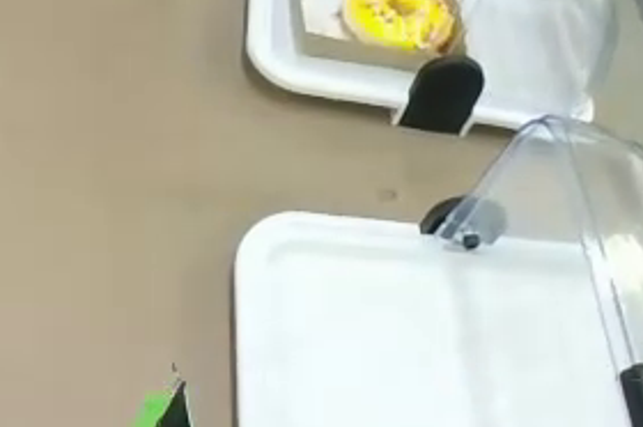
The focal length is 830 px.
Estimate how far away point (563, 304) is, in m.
0.599
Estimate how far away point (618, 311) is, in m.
0.386
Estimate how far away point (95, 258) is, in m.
0.500
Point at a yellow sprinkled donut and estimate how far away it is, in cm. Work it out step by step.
Position in the image: (393, 10)
Edges: (344, 1), (453, 19)
Size in pixels = √((453 − 344)² + (19 − 1)²) = 110 px
Real size ≈ 9.5 cm
Depth = focal length × real size ÷ size in pixels = 830 × 9.5 ÷ 110 = 71.7 cm
